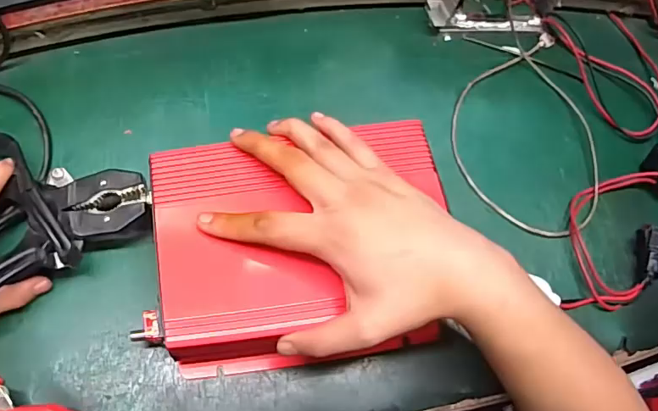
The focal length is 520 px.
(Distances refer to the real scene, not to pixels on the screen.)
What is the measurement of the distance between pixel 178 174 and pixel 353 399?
208mm

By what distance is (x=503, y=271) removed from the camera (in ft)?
0.99

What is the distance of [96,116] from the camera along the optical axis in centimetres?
43.0

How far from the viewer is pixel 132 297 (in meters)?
0.38

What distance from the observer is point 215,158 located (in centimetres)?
35.4

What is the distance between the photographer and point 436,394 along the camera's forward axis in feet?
1.26

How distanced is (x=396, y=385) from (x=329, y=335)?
11.1cm

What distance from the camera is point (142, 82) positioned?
450 mm

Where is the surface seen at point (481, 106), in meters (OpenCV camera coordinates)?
(0.151, -0.093, 0.483)

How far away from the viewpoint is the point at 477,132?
1.548 ft

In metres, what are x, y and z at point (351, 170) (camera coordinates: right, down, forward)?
(0.015, -0.023, 0.340)

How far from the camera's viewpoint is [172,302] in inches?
12.29

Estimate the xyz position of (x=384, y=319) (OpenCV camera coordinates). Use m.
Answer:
(0.034, 0.064, 0.297)

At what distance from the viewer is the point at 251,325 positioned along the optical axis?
314 mm

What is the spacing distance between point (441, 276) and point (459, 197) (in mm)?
164
